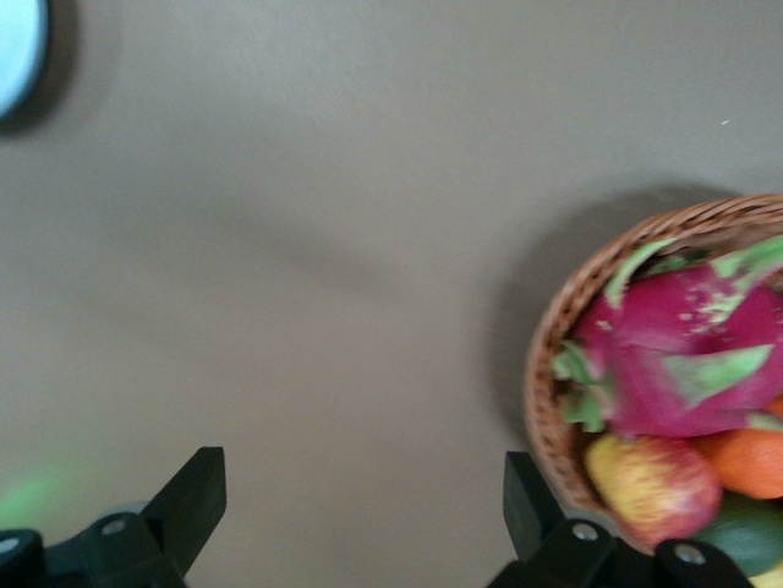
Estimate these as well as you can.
If only the right half of the picture were blacked out, would the dragon fruit at (673, 354) be mostly blacked out too? Answer: yes
Were the dragon fruit at (673, 354) dragged directly toward the gripper, would it drift right or left in this view? Answer: left
To slide the round pale blue plate at (22, 64) away from the centre of the photo, which side of it should you push on, left or right? Answer: right
